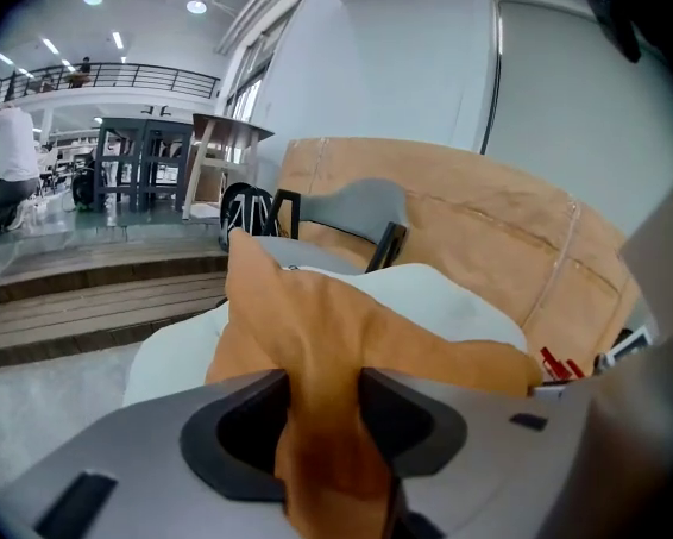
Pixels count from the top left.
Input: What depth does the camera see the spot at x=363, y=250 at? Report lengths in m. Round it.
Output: 0.86 meters.
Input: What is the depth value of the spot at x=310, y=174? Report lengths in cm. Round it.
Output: 104 centimeters.
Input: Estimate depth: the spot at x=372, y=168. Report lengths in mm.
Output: 803 millimeters.
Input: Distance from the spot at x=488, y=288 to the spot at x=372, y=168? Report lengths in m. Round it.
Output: 0.71 meters.
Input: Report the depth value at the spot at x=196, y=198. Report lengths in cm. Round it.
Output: 181 centimeters.
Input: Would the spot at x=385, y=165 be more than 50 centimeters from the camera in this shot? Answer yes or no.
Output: Yes.
